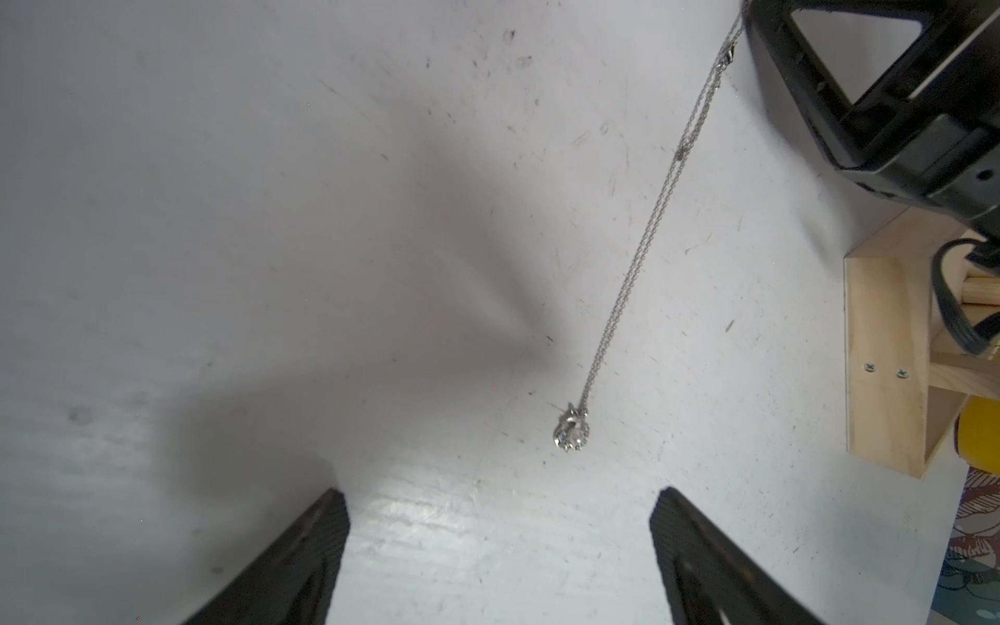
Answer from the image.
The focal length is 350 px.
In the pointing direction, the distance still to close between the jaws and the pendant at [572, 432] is 3.7 cm.
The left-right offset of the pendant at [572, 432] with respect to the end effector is 2.9 cm right.
